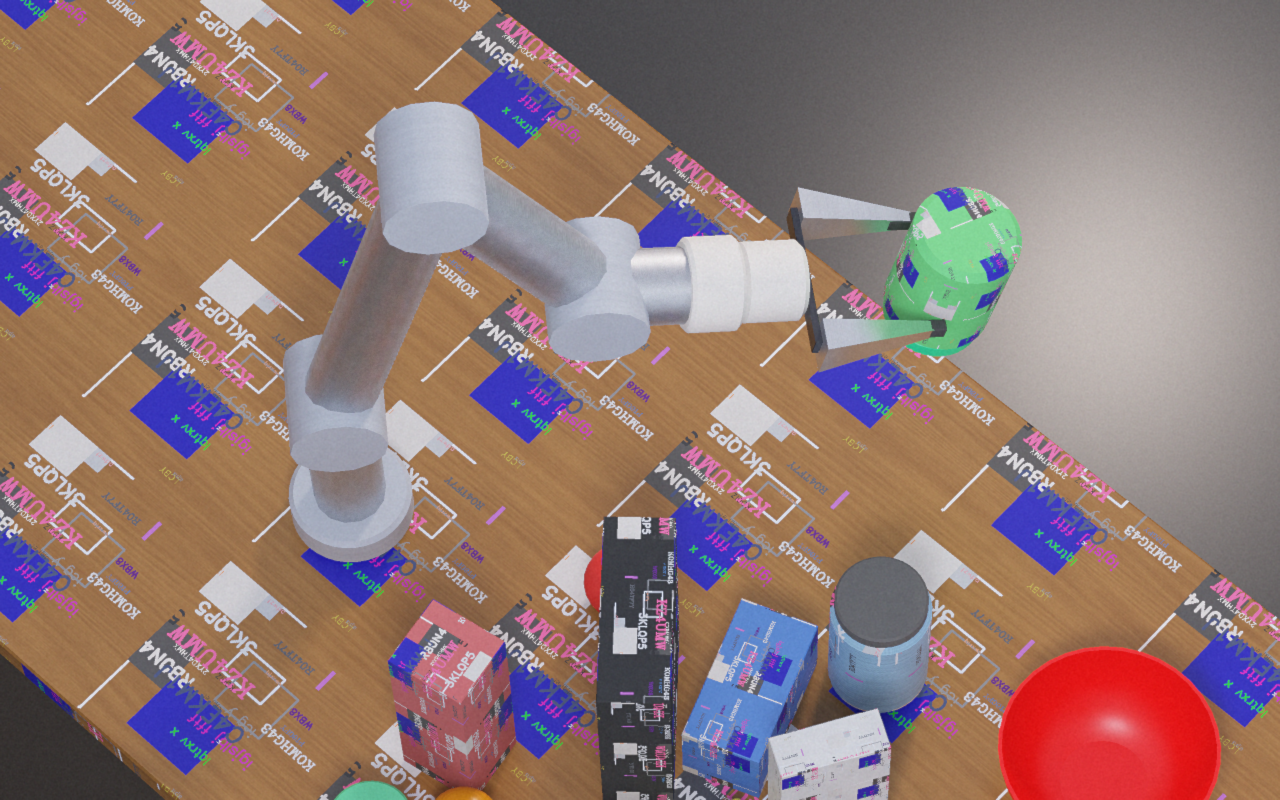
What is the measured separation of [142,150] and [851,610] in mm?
803

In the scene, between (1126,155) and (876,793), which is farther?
(1126,155)

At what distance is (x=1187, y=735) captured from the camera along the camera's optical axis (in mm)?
3882

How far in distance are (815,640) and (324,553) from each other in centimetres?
42.1

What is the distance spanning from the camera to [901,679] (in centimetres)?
387.5

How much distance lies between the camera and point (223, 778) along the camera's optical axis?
3.917 m

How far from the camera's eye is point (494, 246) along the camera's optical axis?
3.589 m

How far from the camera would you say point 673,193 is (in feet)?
13.645

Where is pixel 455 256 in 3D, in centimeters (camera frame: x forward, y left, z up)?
(413.5, 15.8, 12.3)

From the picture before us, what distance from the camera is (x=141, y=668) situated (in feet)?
13.002

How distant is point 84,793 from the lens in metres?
4.621

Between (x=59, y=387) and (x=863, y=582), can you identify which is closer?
(x=863, y=582)

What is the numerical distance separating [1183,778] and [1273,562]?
0.862 meters

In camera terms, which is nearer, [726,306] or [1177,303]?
[726,306]

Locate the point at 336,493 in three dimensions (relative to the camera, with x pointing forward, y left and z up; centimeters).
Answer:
(393.5, 24.8, -7.6)

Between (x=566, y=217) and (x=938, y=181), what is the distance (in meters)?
0.848

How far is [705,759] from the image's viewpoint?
3.873 m
